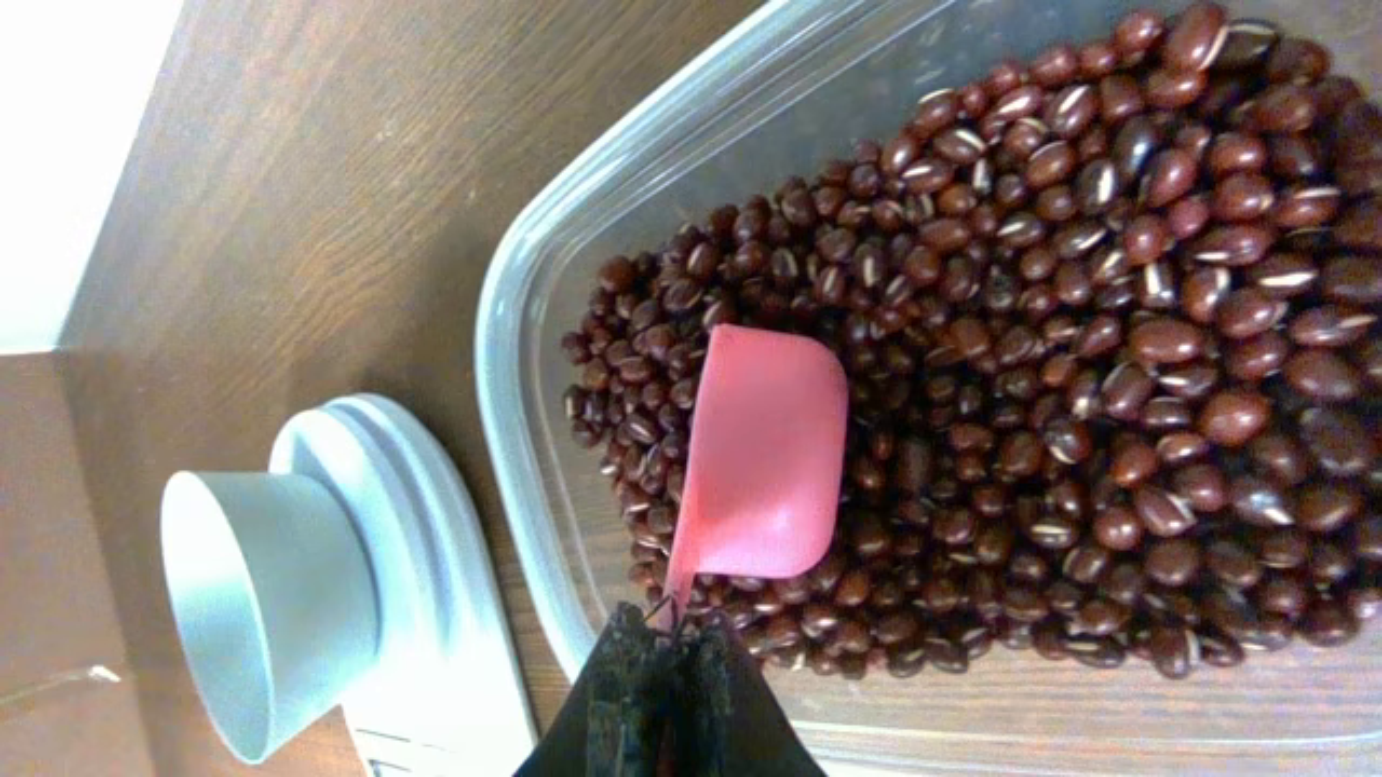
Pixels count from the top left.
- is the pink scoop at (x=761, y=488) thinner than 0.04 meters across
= yes
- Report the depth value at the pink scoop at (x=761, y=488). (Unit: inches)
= 4.2
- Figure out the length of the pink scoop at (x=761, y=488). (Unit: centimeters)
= 4.0
